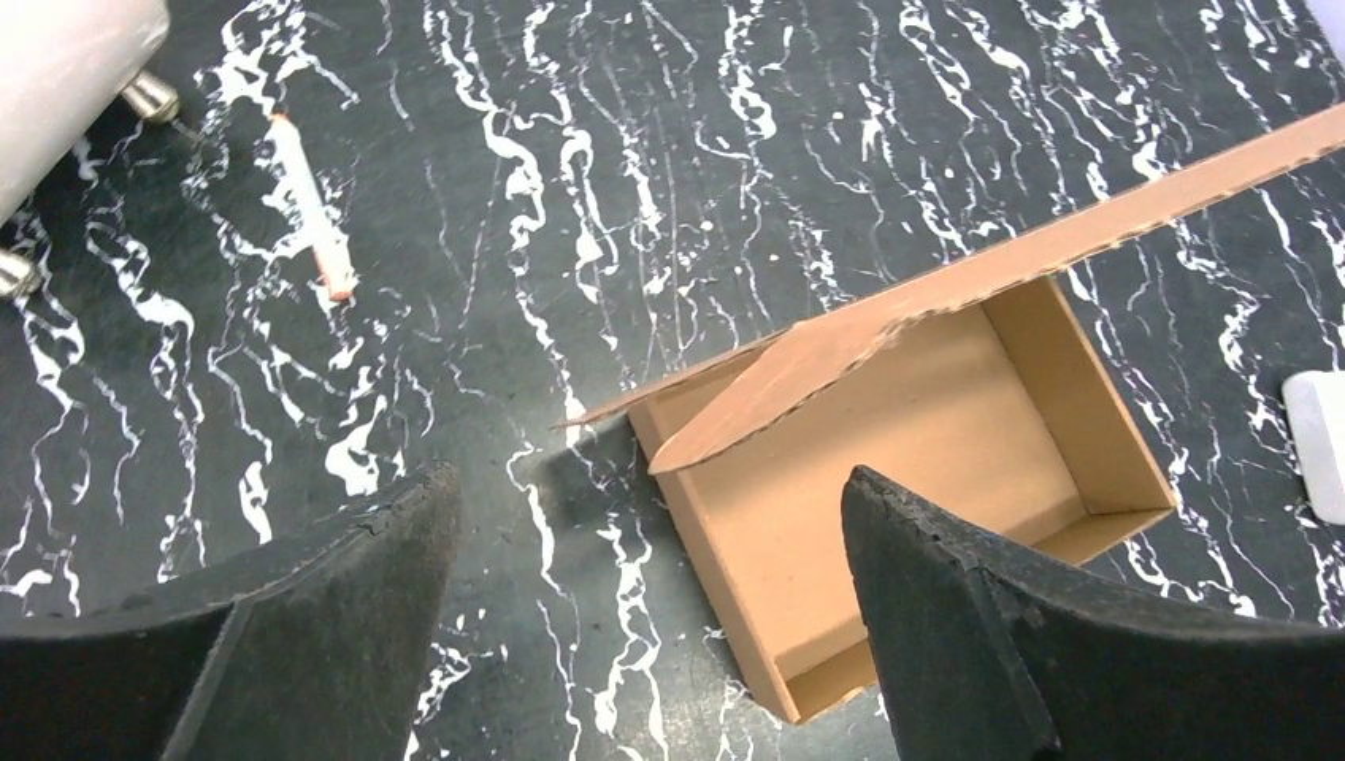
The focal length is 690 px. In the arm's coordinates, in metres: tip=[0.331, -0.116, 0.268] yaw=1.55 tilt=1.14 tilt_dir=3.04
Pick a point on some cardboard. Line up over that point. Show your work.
Cardboard: at (941, 384)
Spot straight below the gripper: (578, 531)
Gap right in the image ≈ 0.233 m
Gap up in the image ≈ 0.095 m
Image right, in the arm's axes = (cos(yaw), sin(yaw)) = (cos(1.55), sin(1.55)) = (0.021, 1.000)
Image up, in the arm's axes = (-sin(yaw), cos(yaw)) = (-1.000, 0.021)
Move = gap right · image right + gap up · image up = 0.233 · (0.021, 1.000) + 0.095 · (-1.000, 0.021) = (-0.090, 0.235) m
Target = tip + move = (0.331, -0.116) + (-0.090, 0.235) = (0.241, 0.119) m
Length of the move = √((-0.090)² + 0.235²) = 0.252 m
Lined up already (within 0.02 m)? 0.252 ≥ 0.02, so no
